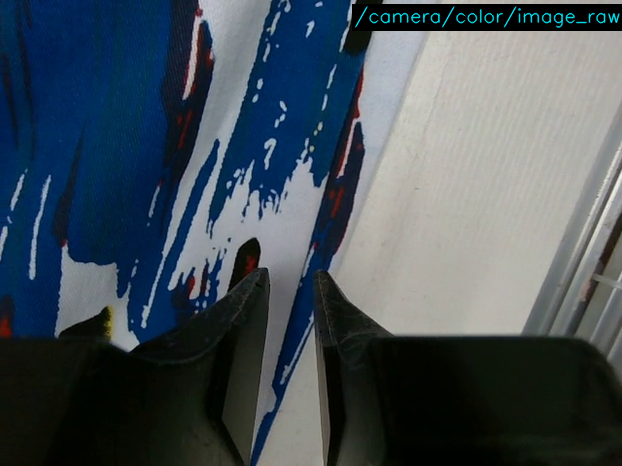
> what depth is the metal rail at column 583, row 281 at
22.1 centimeters
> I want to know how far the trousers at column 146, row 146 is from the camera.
13.9 centimeters
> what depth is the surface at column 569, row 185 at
18.9 centimeters
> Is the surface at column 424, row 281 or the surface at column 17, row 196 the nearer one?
the surface at column 17, row 196
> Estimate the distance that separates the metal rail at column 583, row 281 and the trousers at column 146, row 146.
24.5 centimeters
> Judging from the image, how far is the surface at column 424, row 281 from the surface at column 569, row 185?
8.8 centimeters
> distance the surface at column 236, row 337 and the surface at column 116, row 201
7.9 centimeters
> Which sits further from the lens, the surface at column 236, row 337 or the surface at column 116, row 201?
the surface at column 116, row 201
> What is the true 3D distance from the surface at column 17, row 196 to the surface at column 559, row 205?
23.9 centimeters
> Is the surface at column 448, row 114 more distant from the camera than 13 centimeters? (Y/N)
Y
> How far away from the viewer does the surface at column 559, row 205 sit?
19.2 centimeters
